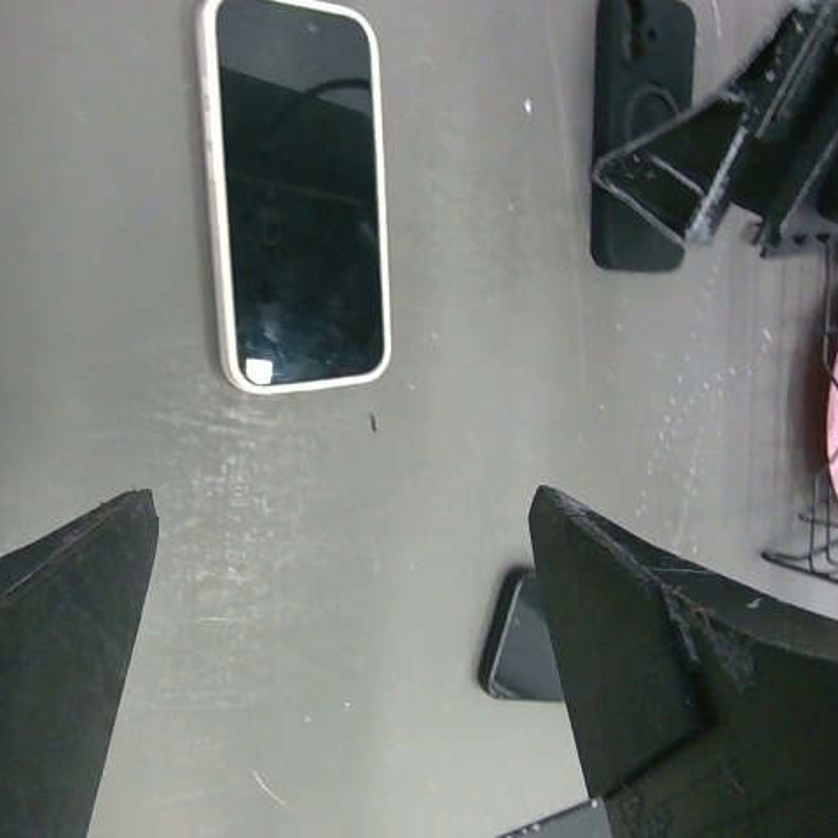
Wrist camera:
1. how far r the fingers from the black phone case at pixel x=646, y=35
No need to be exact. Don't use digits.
thirty-six centimetres
